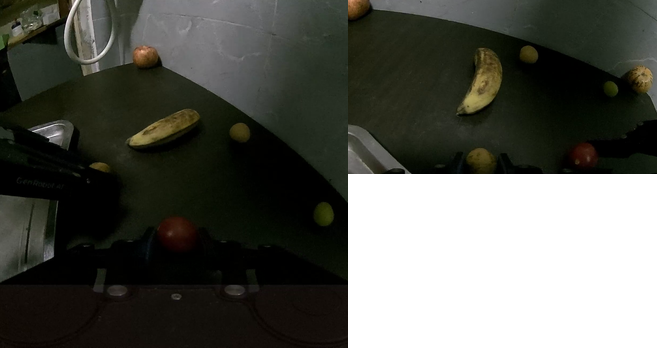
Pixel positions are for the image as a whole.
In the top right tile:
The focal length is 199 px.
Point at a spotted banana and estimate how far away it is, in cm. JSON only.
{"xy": [483, 83], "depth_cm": 19.7}
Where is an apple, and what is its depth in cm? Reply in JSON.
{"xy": [353, 3], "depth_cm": 26.6}
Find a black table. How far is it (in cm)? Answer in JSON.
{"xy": [385, 74], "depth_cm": 22.3}
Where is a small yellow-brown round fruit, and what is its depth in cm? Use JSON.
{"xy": [481, 160], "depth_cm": 14.5}
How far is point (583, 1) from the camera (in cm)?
25.1
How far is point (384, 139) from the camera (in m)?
0.17
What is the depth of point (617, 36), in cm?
27.2
